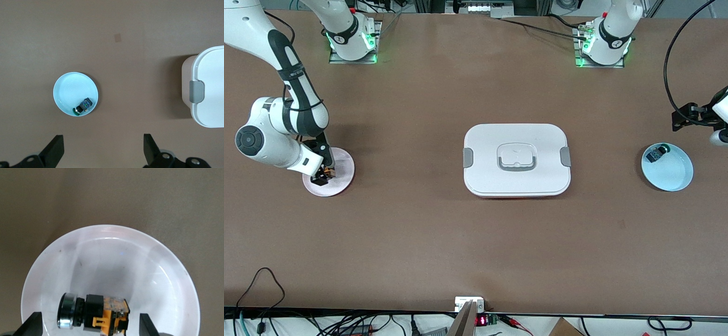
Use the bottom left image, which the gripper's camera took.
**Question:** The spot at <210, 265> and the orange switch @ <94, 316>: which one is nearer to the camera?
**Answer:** The orange switch @ <94, 316>.

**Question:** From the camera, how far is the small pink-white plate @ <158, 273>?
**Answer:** About 17.7 cm.

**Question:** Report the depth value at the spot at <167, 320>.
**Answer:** About 17.8 cm.

